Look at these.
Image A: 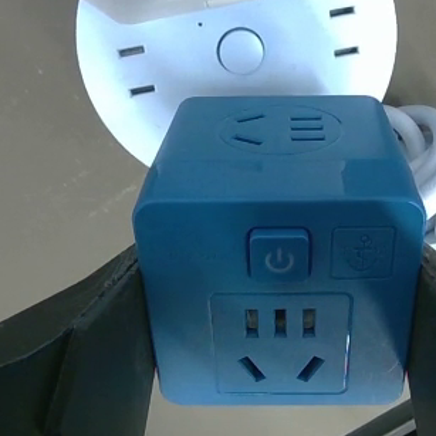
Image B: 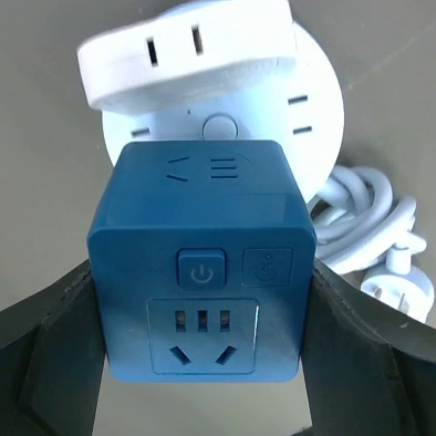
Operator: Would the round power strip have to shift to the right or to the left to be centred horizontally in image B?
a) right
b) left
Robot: b) left
